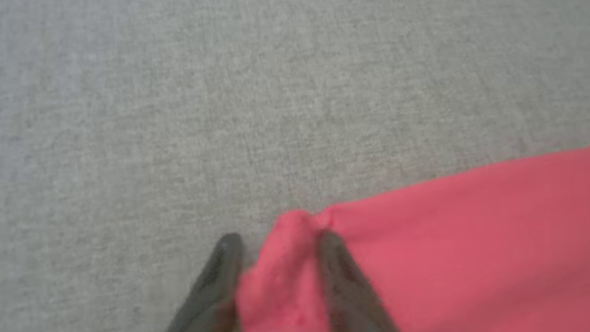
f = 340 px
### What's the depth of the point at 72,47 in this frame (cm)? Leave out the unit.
12.0

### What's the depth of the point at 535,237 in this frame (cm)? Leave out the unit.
10.6

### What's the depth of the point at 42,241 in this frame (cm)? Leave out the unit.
9.2

